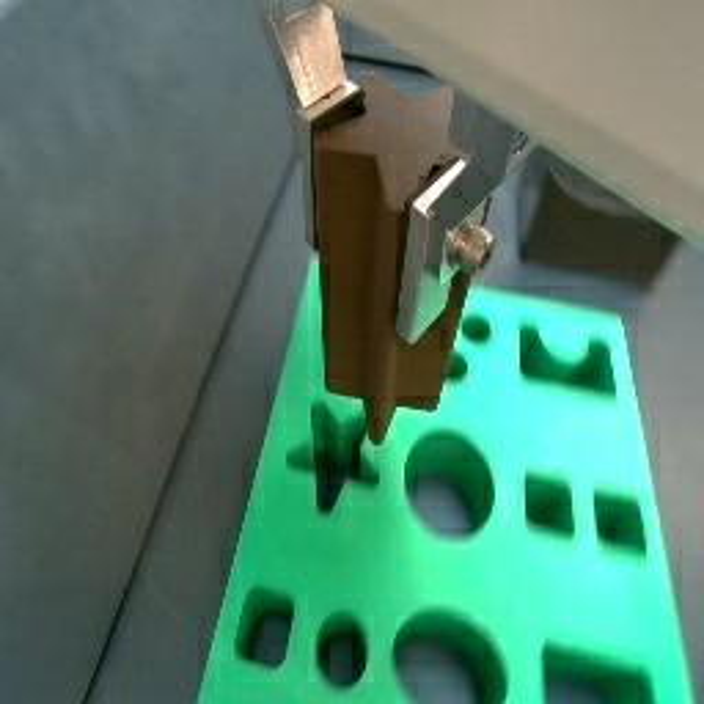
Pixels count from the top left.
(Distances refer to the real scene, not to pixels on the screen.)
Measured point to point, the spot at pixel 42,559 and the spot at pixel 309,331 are 18.6 centimeters apart.
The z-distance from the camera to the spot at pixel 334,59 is 12.8 centimeters.
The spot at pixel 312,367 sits 29.1 centimeters from the camera.
